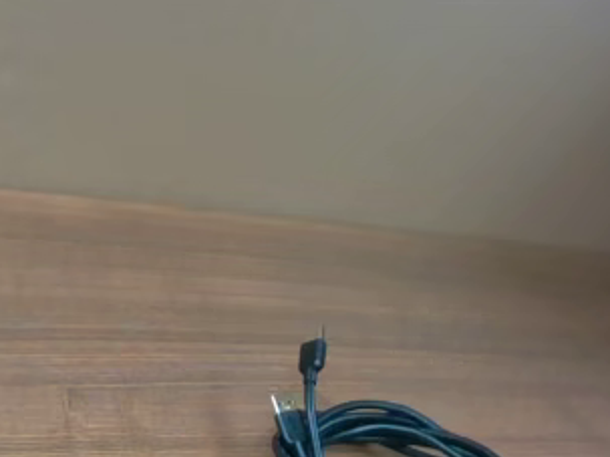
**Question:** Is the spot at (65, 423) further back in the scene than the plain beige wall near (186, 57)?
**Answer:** no

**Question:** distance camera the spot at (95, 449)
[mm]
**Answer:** 322 mm

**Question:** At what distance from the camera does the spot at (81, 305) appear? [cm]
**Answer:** 44.1 cm

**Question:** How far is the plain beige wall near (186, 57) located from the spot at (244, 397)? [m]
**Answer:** 0.327 m

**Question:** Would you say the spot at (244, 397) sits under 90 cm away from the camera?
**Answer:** yes

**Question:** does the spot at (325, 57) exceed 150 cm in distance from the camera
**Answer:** no

